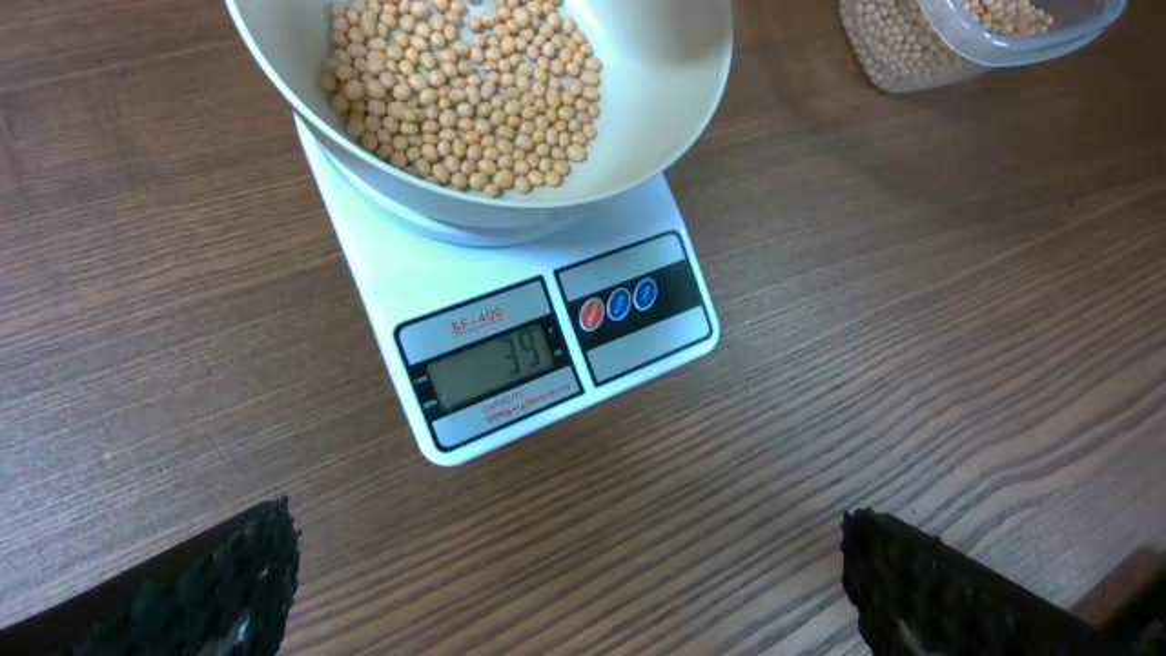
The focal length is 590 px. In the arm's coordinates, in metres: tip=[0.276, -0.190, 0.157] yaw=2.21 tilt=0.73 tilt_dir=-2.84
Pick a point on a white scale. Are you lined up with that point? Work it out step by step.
White scale: pixel (523, 328)
Where the gripper would land if it went straight down: (468, 491)
Error right in the picture ≈ 0.018 m
Error up in the picture ≈ 0.069 m
Picture right, in the arm's axes = (cos(yaw), sin(yaw)) = (cos(2.21), sin(2.21)) = (-0.597, 0.803)
Picture up, in the arm's axes = (-sin(yaw), cos(yaw)) = (-0.803, -0.597)
Move = error right * picture right + error up * picture up = 0.018 * (-0.597, 0.803) + 0.069 * (-0.803, -0.597) = (-0.066, -0.027) m
Target = tip + move = (0.276, -0.190) + (-0.066, -0.027) = (0.210, -0.217) m
Length of the move = sqrt((-0.066)^2 + (-0.027)^2) = 0.071 m
Lined up (within 0.02 m)? 0.071 >= 0.02, so no
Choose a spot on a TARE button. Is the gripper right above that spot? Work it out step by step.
TARE button: pixel (593, 308)
Where the gripper would land if it went straight down: (468, 491)
Error right in the picture ≈ 0.049 m
Error up in the picture ≈ 0.081 m
Picture right, in the arm's axes = (cos(yaw), sin(yaw)) = (cos(2.21), sin(2.21)) = (-0.597, 0.803)
Picture up, in the arm's axes = (-sin(yaw), cos(yaw)) = (-0.803, -0.597)
Move = error right * picture right + error up * picture up = 0.049 * (-0.597, 0.803) + 0.081 * (-0.803, -0.597) = (-0.094, -0.009) m
Target = tip + move = (0.276, -0.190) + (-0.094, -0.009) = (0.182, -0.199) m
Length of the move = sqrt((-0.094)^2 + (-0.009)^2) = 0.094 m
Lined up (within 0.02 m)? 0.094 >= 0.02, so no
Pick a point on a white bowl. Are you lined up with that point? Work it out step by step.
White bowl: pixel (662, 39)
Where the gripper would land if it went straight down: (468, 491)
Error right in the picture ≈ 0.060 m
Error up in the picture ≈ 0.183 m
Picture right, in the arm's axes = (cos(yaw), sin(yaw)) = (cos(2.21), sin(2.21)) = (-0.597, 0.803)
Picture up, in the arm's axes = (-sin(yaw), cos(yaw)) = (-0.803, -0.597)
Move = error right * picture right + error up * picture up = 0.060 * (-0.597, 0.803) + 0.183 * (-0.803, -0.597) = (-0.183, -0.061) m
Target = tip + move = (0.276, -0.190) + (-0.183, -0.061) = (0.093, -0.251) m
Length of the move = sqrt((-0.183)^2 + (-0.061)^2) = 0.193 m
Lined up (within 0.02 m)? 0.193 >= 0.02, so no
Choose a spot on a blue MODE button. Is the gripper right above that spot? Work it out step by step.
Blue MODE button: pixel (645, 288)
Where the gripper would land if it went straight down: (468, 491)
Error right in the picture ≈ 0.074 m
Error up in the picture ≈ 0.093 m
Picture right, in the arm's axes = (cos(yaw), sin(yaw)) = (cos(2.21), sin(2.21)) = (-0.597, 0.803)
Picture up, in the arm's axes = (-sin(yaw), cos(yaw)) = (-0.803, -0.597)
Move = error right * picture right + error up * picture up = 0.074 * (-0.597, 0.803) + 0.093 * (-0.803, -0.597) = (-0.119, 0.004) m
Target = tip + move = (0.276, -0.190) + (-0.119, 0.004) = (0.157, -0.186) m
Length of the move = sqrt((-0.119)^2 + 0.004^2) = 0.119 m
Lined up (within 0.02 m)? 0.119 >= 0.02, so no
